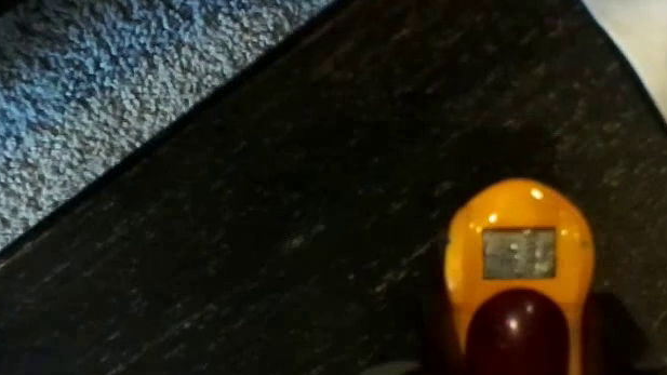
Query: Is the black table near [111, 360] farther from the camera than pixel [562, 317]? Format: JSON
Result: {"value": true}
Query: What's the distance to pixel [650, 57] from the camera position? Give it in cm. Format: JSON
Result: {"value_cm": 18.1}
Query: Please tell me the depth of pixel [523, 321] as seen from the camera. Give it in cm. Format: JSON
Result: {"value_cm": 15.4}
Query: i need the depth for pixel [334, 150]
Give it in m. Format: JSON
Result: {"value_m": 0.194}
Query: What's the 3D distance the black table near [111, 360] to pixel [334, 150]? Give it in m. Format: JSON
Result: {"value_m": 0.082}
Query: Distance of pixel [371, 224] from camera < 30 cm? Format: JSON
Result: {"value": true}
